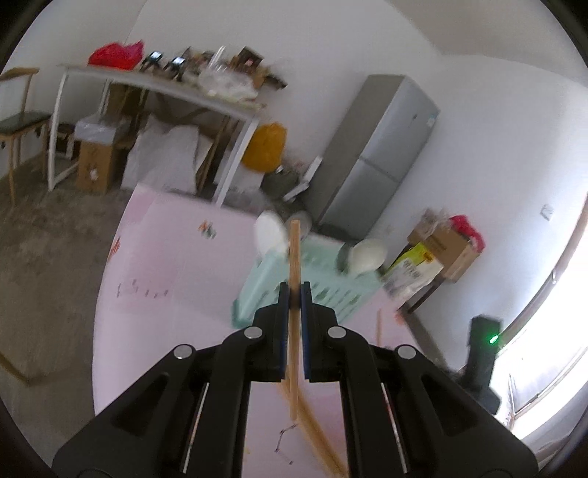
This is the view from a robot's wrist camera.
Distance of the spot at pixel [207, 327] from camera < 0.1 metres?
No
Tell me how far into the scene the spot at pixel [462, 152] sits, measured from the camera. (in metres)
Maybe 1.52 metres.
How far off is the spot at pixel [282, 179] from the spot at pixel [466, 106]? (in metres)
Approximately 2.02 metres.
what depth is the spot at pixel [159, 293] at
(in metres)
Looks like 0.28 metres.
